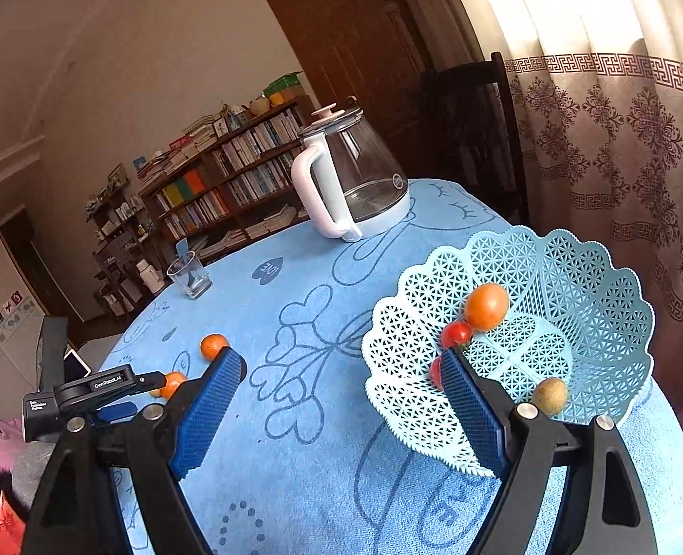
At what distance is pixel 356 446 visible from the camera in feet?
0.666

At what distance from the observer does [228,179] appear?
1991mm

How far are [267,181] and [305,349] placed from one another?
6.188 feet

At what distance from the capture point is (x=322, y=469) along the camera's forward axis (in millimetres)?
196

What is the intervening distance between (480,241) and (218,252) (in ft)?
7.739

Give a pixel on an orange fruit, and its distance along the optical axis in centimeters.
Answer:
(487, 306), 22.0 centimeters

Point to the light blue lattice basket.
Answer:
(584, 294)

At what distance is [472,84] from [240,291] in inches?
43.14

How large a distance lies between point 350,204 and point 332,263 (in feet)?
0.297

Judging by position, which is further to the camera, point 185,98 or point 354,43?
point 185,98

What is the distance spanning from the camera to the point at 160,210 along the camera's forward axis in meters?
2.250

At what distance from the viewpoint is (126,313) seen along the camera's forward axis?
2794 millimetres

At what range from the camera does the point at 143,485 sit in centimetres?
4.5

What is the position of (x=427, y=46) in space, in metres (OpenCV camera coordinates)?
(0.496, -1.310, 1.275)

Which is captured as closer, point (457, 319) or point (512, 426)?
point (512, 426)

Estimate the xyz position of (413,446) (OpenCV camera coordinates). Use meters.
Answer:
(0.038, 0.090, 0.138)

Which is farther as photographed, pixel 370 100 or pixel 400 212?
pixel 370 100

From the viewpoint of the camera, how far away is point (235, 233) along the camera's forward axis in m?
2.275

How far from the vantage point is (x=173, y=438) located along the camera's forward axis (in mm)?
65

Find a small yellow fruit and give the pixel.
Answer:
(550, 394)
